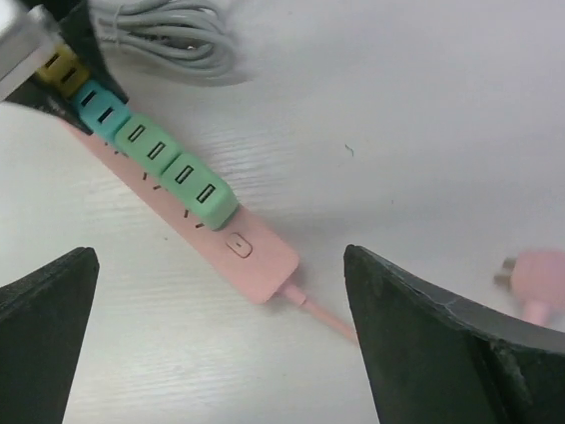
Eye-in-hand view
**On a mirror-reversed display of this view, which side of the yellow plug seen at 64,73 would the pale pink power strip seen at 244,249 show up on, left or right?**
left

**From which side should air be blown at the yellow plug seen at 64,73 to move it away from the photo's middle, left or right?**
right

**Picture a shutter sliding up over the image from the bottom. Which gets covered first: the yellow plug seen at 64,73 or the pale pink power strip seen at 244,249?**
the pale pink power strip

